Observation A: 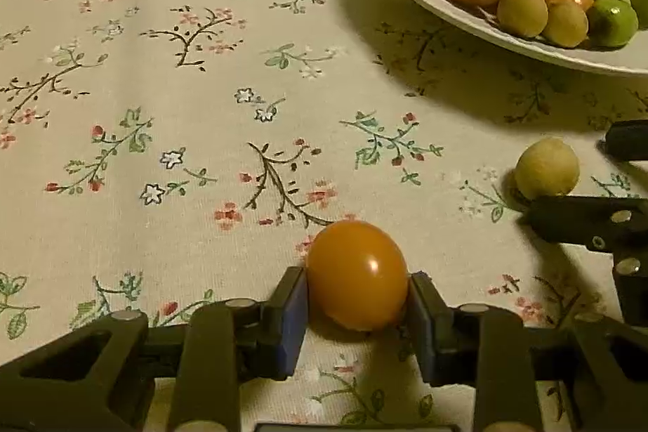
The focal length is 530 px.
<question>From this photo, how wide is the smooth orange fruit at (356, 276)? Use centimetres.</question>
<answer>Around 2.9 cm</answer>
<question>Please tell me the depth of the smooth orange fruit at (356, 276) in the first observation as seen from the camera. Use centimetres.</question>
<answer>Around 14.1 cm</answer>
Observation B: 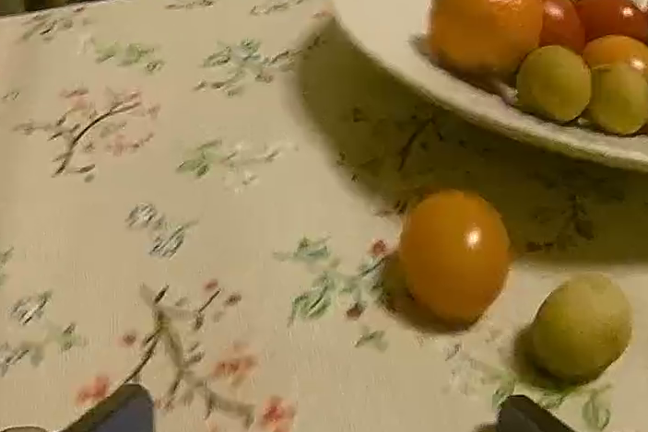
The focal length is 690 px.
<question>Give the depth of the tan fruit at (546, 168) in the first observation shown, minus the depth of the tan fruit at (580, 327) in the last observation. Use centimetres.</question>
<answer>3.1 cm</answer>
